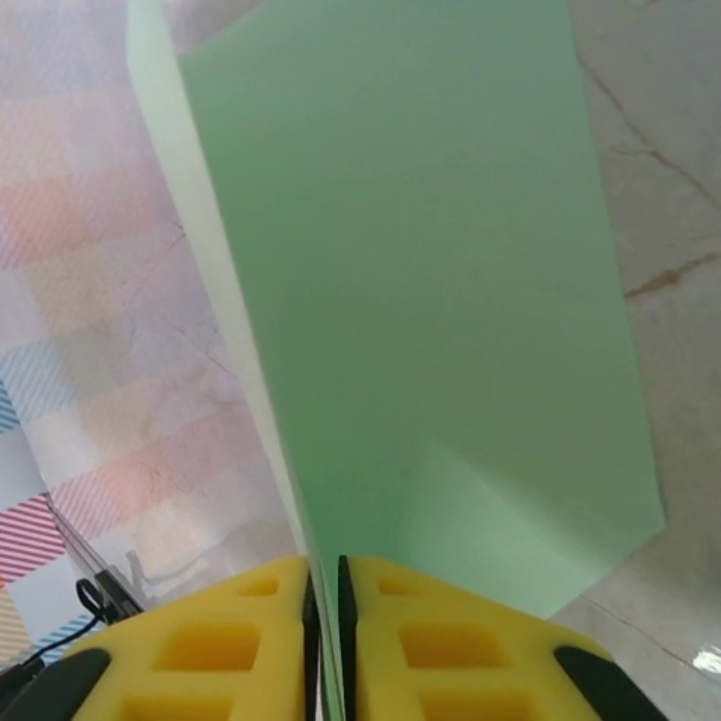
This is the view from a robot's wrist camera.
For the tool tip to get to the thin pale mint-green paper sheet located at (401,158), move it 0.010 m right, 0.062 m up and 0.018 m forward.
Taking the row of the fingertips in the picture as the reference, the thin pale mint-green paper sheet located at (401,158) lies above it.
